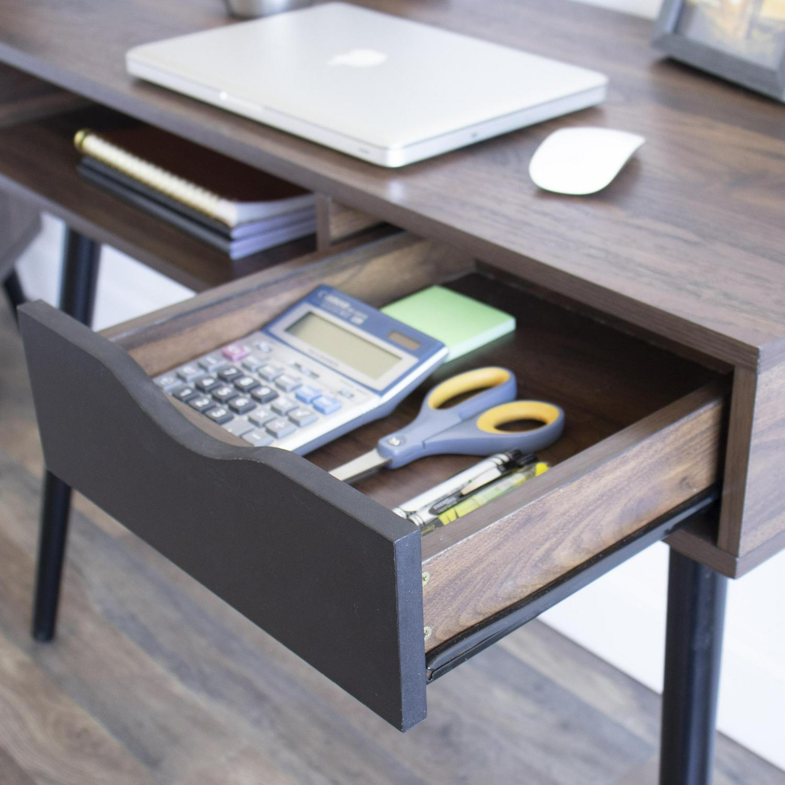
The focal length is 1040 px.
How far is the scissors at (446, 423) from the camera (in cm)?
69.2
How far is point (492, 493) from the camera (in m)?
0.642
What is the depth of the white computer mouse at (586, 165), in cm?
73.7
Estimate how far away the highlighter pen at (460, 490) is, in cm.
64.7
